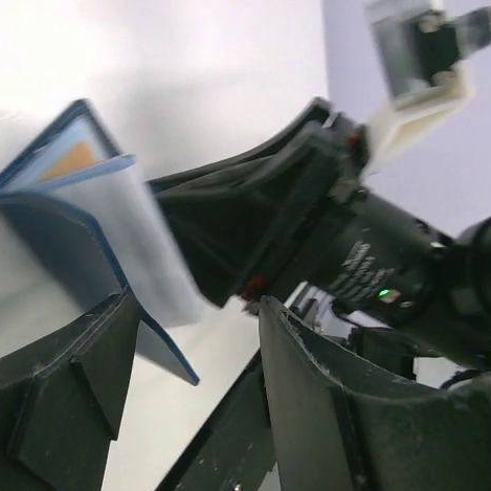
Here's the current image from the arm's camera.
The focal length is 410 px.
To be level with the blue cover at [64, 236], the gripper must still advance 0.040m.
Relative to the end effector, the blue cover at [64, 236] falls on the left.
